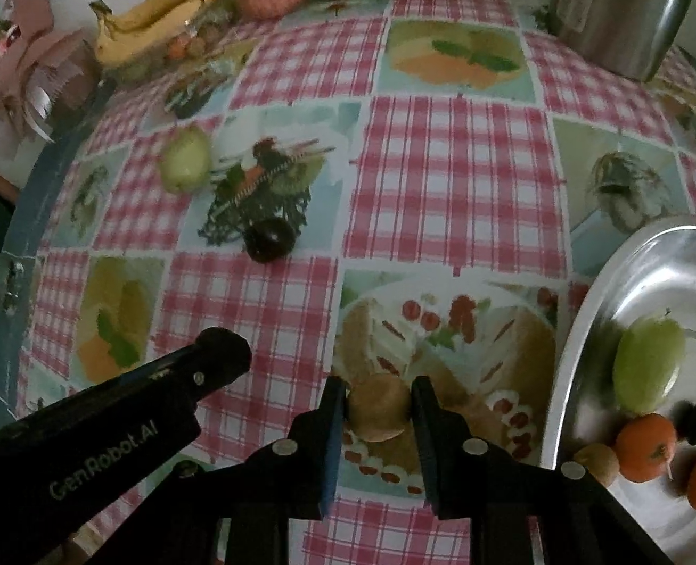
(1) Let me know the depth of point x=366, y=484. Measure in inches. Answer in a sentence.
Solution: Point x=366, y=484 lies at roughly 5.5 in from the camera.
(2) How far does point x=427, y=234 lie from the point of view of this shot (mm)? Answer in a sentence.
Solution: The z-distance from the camera to point x=427, y=234 is 169 mm.
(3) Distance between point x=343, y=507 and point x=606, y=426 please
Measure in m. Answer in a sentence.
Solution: The actual distance between point x=343, y=507 and point x=606, y=426 is close to 0.145 m.
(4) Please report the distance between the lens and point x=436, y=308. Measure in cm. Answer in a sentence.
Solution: In camera coordinates, point x=436, y=308 has a depth of 15.8 cm.
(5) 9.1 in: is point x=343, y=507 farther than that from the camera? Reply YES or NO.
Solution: NO.
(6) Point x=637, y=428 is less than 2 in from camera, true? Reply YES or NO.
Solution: NO.
